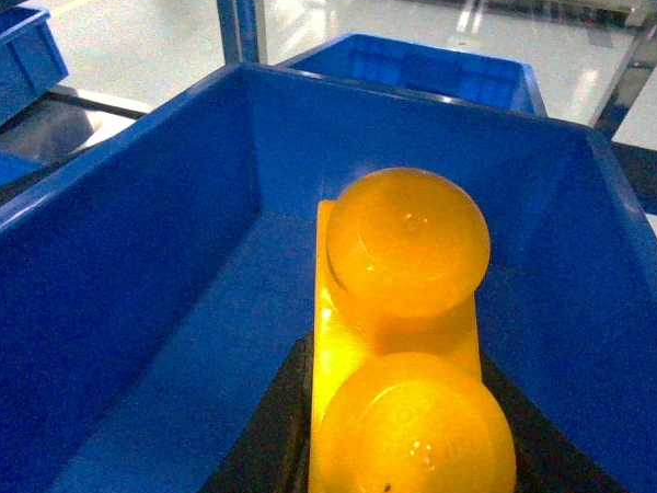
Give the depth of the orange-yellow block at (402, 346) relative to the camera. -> Approximately 71 millimetres
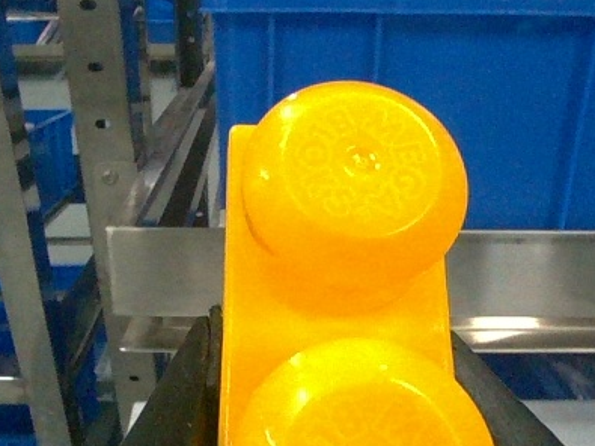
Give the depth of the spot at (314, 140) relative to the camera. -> Approximately 70 millimetres
